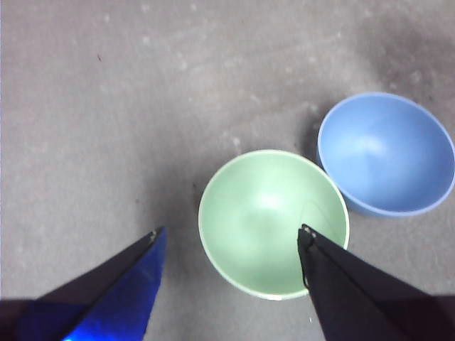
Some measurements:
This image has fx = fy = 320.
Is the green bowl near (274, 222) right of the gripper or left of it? Right, that's it.
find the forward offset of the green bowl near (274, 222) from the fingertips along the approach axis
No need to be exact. I'd say 0.23m.
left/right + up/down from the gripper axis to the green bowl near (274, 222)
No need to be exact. It's 0.05m right and 0.12m down.
